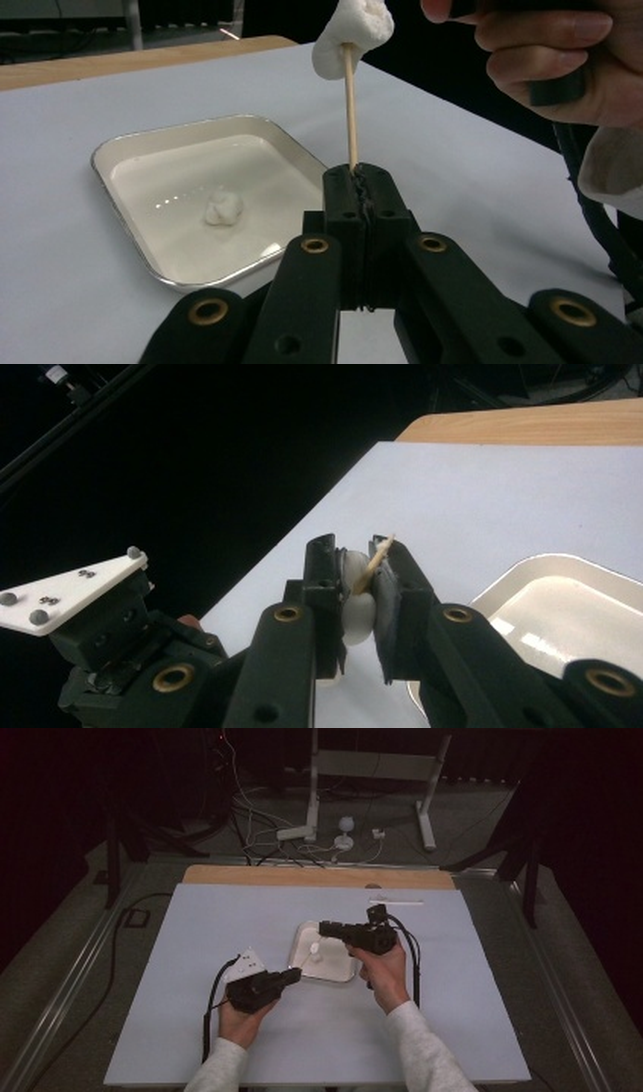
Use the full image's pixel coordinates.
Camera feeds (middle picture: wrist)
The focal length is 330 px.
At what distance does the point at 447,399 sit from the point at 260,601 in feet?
4.29

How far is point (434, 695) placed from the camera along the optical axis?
0.07 metres

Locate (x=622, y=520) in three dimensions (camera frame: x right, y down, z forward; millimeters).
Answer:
(223, -18, 242)

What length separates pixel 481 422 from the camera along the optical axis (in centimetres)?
46.7

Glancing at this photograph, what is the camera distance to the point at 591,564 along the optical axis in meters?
0.22

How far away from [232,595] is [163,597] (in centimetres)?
65.4

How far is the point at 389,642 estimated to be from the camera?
0.281 ft

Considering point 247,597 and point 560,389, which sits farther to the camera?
point 560,389

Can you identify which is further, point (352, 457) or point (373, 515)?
point (352, 457)

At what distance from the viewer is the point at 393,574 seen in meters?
0.09

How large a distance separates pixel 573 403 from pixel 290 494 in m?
1.13

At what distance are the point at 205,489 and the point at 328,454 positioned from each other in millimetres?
447

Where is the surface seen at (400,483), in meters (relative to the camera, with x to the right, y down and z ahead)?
(0.106, -0.085, 0.447)

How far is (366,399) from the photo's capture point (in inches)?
47.86

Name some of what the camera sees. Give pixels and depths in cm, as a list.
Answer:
- marshmallow (354,610): 9.5 cm

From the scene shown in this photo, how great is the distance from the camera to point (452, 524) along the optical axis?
13.34 inches

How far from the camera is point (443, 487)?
387 mm

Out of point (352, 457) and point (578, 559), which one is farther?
point (352, 457)
